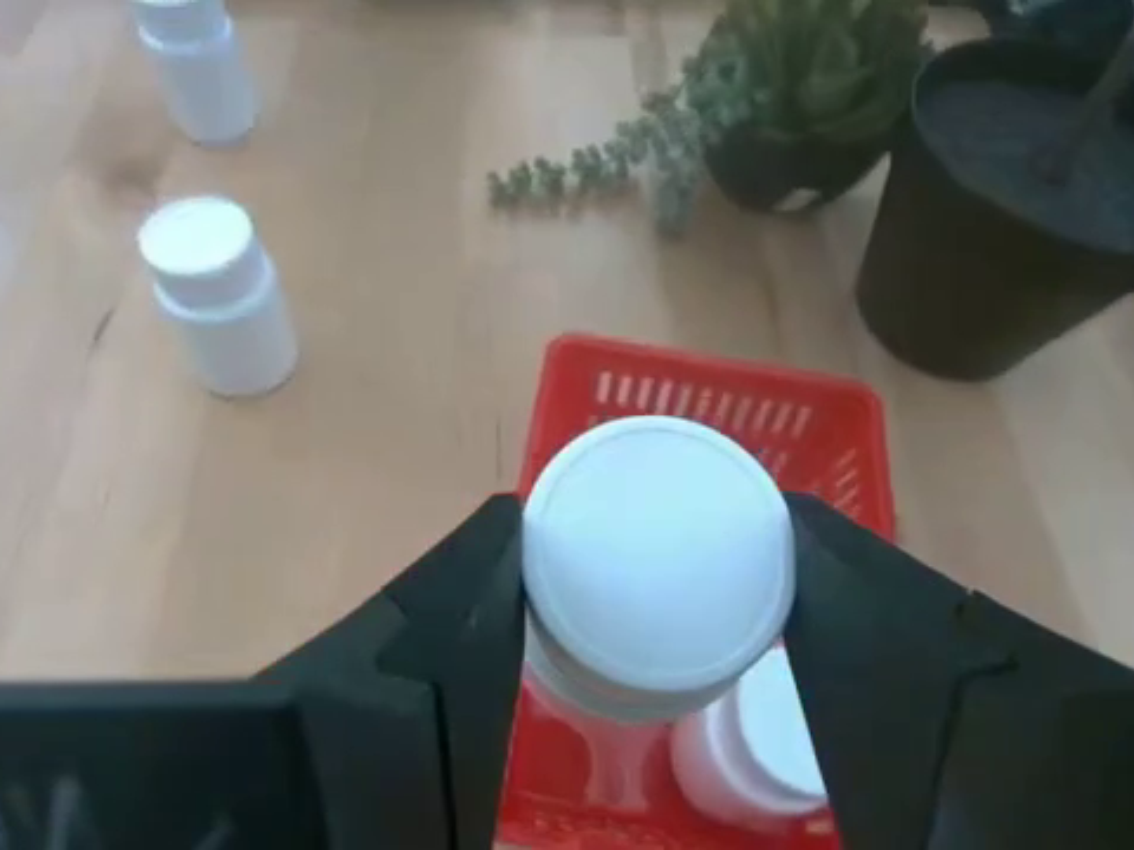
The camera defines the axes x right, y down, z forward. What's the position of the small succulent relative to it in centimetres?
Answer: (9.6, -13.7, 30.7)
